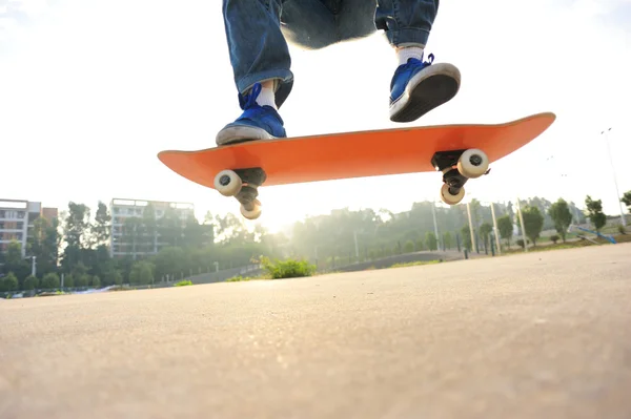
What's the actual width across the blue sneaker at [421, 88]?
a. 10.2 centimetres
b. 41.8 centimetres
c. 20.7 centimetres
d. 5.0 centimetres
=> a
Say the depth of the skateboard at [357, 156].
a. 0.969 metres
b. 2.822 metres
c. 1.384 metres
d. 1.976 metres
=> a
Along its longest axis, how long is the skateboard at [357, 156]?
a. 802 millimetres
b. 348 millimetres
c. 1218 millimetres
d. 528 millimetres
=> a
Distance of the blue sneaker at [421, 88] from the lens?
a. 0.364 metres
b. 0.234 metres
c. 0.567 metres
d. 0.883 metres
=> d
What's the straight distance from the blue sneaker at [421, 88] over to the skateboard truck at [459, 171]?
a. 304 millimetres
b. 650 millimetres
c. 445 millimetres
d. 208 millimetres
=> d
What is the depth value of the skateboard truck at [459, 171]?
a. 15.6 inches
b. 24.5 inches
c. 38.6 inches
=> c
